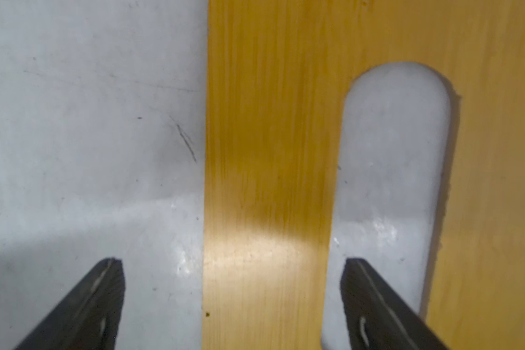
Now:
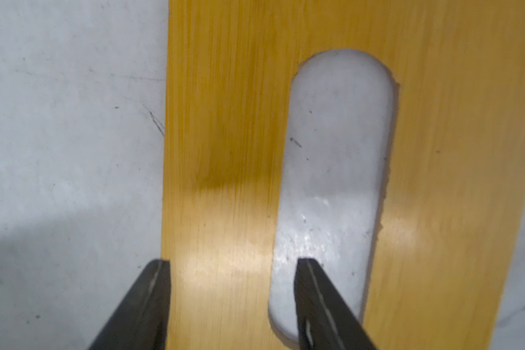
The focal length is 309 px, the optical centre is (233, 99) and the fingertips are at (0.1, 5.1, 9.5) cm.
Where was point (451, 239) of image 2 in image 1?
[513, 254]
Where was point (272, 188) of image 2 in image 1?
[324, 212]
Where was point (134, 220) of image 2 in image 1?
[152, 239]
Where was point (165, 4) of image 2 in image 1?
[202, 8]
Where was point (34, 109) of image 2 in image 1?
[44, 115]
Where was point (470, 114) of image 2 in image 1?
out of view
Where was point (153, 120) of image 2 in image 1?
[180, 134]
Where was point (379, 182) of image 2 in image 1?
[435, 202]
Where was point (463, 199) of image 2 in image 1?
out of view
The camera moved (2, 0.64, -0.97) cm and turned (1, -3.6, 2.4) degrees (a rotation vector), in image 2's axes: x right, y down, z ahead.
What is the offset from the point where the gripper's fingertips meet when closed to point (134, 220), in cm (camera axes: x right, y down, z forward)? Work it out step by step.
Same point in image 1: (152, 239)
Lens distortion: small
Without the rotation = (152, 239) rotated by (-1, 3.6, -2.4) degrees = (178, 246)
Disparity in x = 178 − 134 = 44 px
Pixels from centre = 178 − 233 = -55 px
Depth = (focal length × move right − pixels from centre × move ahead) / disparity = (309 × 2 − (-55) × (-0.97)) / 44 = (618 − 53.35) / 44 = 564.65 / 44 = 12.8 cm
Right of the camera ≈ -4.1 cm
Down from the camera ≈ 4.6 cm
From the fingertips = (right, down, depth) − fingertips = (-4.1, 4.6, 12.8) − (0.1, 5.1, 9.5) = (-4.2, -0.5, 3.3) cm
Between the fingers? no
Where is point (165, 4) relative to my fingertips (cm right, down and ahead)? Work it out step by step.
Same point in image 1: (202, 8)
Lens distortion: small
Without the rotation = (202, 8) rotated by (-1, 3.6, -2.4) degrees = (218, 15)
Disparity in x = 218 − 165 = 53 px
Pixels from centre = 218 − 233 = -15 px
Depth = (focal length × move right − pixels from centre × move ahead) / disparity = (309 × 2 − (-15) × (-0.97)) / 53 = (618 − 14.55) / 53 = 603.45 / 53 = 11.4 cm
Right of the camera ≈ -2.5 cm
Down from the camera ≈ -3.3 cm
From the fingertips = (right, down, depth) − fingertips = (-2.5, -3.3, 11.4) − (0.1, 5.1, 9.5) = (-2.6, -8.4, 1.9) cm
Between the fingers? no
